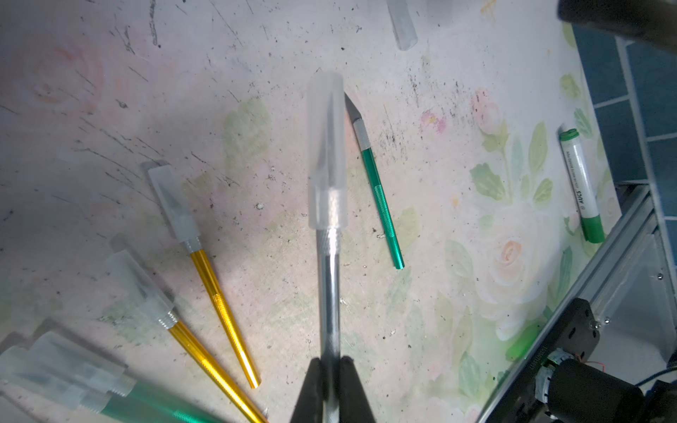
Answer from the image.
The depth at pixel (349, 29) is 7 inches.
Pixel (126, 277) lies at roughly 5 inches from the camera.
Looking through the camera, pixel (425, 208) is about 8 inches away.
The camera is separated from pixel (600, 289) by 12 inches.
The distance between the lens and pixel (610, 267) is 12 inches.
The distance between the camera and pixel (446, 393) comes out to 9 inches.
From the look of it, pixel (601, 394) is 9 inches from the camera.
